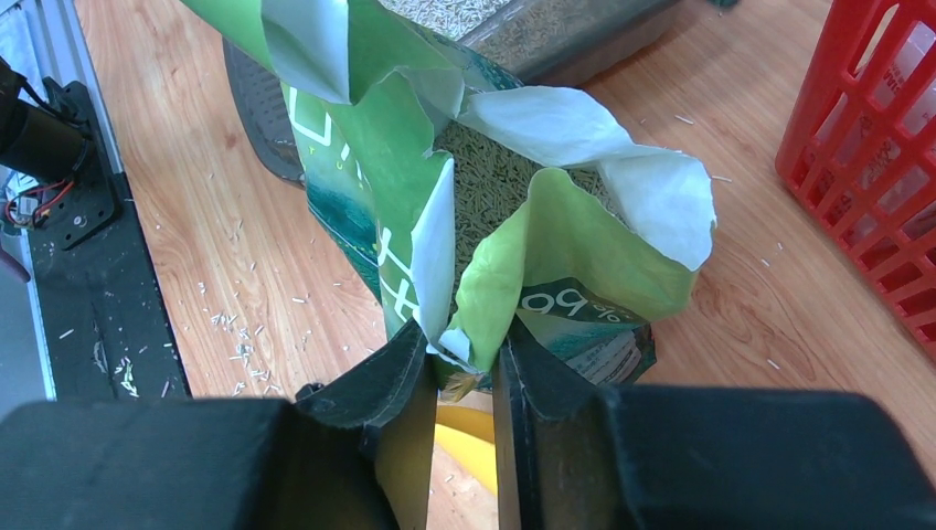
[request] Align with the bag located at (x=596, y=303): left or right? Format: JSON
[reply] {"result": "right"}
